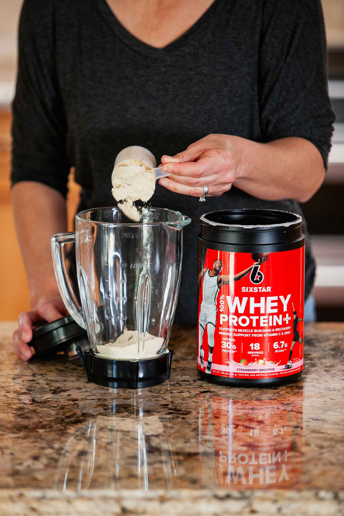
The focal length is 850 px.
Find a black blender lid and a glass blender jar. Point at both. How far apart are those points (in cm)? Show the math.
Black blender lid: pixel (59, 337), depth ≈ 117.6 cm
Glass blender jar: pixel (124, 291), depth ≈ 111.7 cm
Gap across the image ≈ 11.4 cm
Depth gap = 117.6 - 111.7 = 5.9 cm
Distance = √(gap across the image² + depth gap²) = √(11.4² + 5.9²) = 12.8 cm
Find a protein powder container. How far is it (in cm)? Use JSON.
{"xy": [250, 298], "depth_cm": 103.7}
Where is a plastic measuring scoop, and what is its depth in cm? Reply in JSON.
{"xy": [142, 157], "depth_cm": 112.6}
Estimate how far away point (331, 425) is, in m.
0.988
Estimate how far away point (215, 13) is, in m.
1.390
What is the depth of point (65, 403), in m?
1.053
